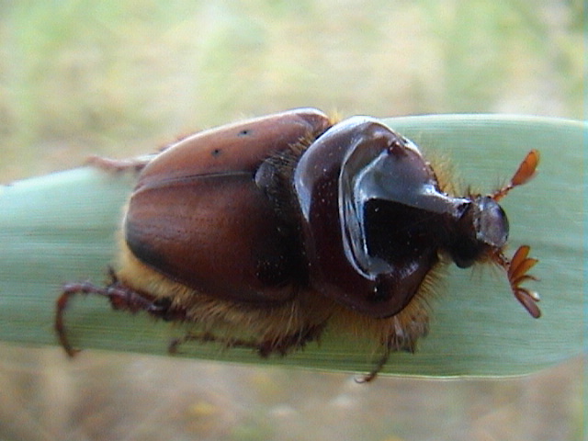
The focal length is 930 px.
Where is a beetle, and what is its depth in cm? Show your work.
Location: (298, 233)
Opposite edges: (66, 285), (507, 226)
Span in the image = sqrt((507 - 66)^2 + (285 - 226)^2) = 445 px
Actual span: about 1.7 cm
Distance from the camera = focal length * actual span / span in the image = 930 * 1.7 / 445 = 3.6 cm
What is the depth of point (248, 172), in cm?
3.6
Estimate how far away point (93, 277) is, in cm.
3.8
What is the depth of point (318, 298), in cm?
3.7
